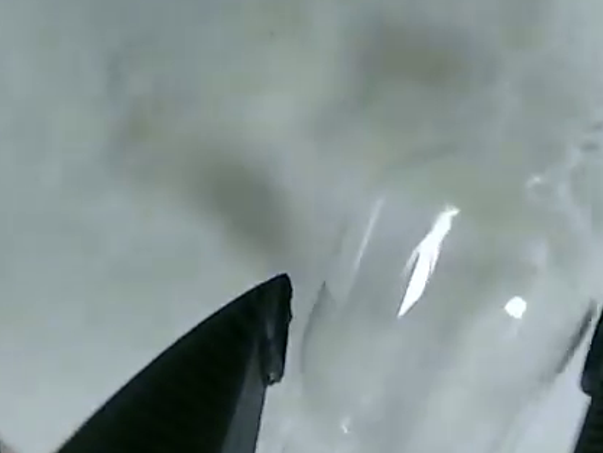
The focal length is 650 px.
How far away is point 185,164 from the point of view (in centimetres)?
13.0

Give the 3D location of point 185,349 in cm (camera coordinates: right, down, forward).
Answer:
(-1.9, 2.1, 11.1)

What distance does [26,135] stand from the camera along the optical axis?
130 millimetres

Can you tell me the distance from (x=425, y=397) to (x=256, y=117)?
73mm

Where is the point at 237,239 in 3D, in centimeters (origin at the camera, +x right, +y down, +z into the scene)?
(-1.3, 0.3, 13.6)

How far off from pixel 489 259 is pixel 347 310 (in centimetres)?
3.2

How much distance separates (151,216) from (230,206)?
0.02 metres

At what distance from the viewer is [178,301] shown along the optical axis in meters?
0.14

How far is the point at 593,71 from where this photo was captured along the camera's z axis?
11.6 cm

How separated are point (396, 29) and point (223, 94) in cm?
3.4

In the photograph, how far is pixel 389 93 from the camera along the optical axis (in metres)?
0.12

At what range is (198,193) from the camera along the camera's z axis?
13.2cm

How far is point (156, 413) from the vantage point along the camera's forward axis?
97 mm

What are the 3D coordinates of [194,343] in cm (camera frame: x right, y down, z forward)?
(-1.8, 2.0, 11.2)

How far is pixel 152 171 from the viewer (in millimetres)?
131

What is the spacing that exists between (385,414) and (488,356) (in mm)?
27

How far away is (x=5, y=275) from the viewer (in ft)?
0.47

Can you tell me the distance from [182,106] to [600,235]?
0.09 metres
